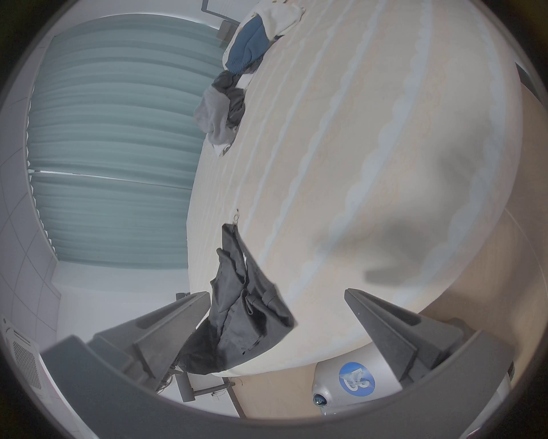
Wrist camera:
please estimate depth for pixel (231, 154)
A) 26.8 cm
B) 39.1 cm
B) 39.1 cm

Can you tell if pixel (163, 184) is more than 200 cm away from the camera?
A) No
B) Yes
A) No

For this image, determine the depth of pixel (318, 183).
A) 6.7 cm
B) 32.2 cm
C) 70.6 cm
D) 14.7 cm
D) 14.7 cm

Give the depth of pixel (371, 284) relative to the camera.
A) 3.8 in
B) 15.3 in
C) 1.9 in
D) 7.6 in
A) 3.8 in

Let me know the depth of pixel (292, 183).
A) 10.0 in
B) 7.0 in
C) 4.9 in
B) 7.0 in

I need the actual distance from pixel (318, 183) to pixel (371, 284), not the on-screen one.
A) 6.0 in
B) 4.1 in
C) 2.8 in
B) 4.1 in

